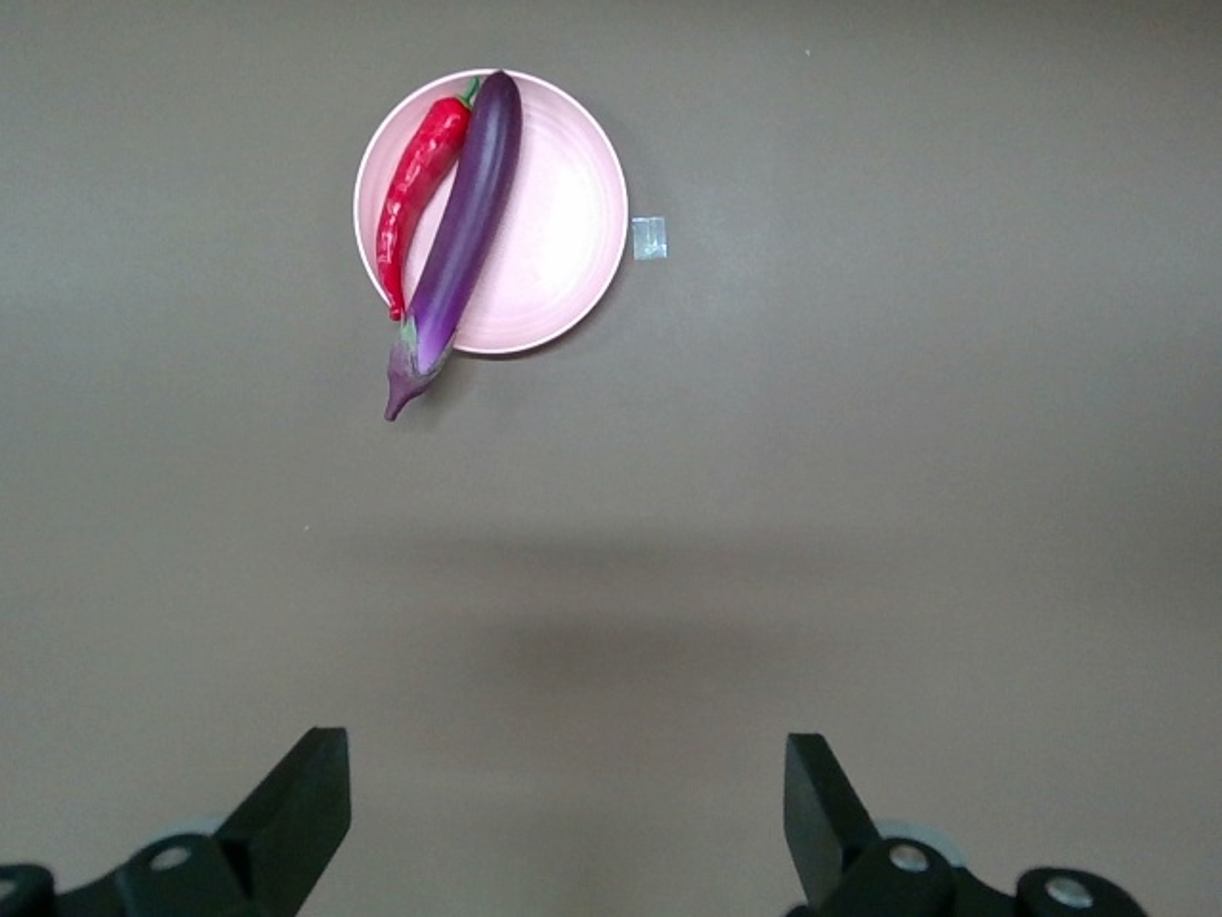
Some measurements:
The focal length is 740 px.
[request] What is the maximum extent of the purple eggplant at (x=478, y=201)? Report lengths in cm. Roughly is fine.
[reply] Around 23 cm.
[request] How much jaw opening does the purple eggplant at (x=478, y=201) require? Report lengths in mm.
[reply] Around 37 mm.
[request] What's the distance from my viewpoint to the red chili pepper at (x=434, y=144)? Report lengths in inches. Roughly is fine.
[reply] Around 20 in.
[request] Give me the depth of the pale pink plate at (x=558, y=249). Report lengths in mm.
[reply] Around 548 mm.
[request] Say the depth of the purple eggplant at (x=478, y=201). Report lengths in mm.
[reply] Around 509 mm.
